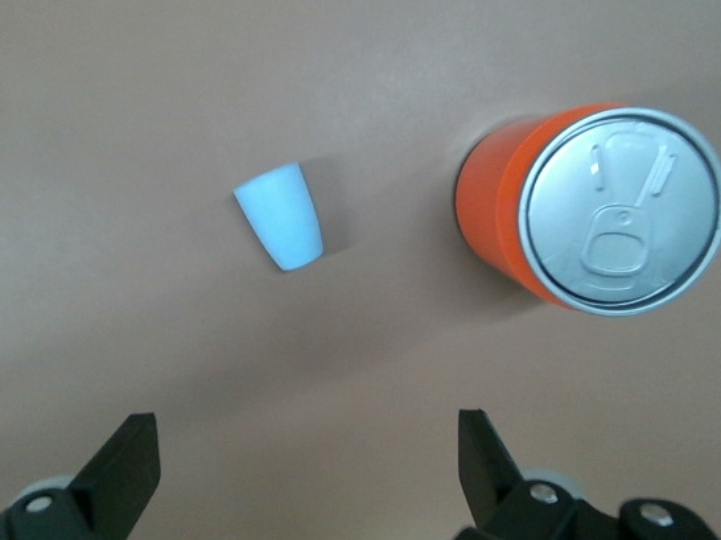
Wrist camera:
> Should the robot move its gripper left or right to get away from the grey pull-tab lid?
Left.
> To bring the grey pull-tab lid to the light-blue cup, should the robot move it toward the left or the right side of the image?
Left.
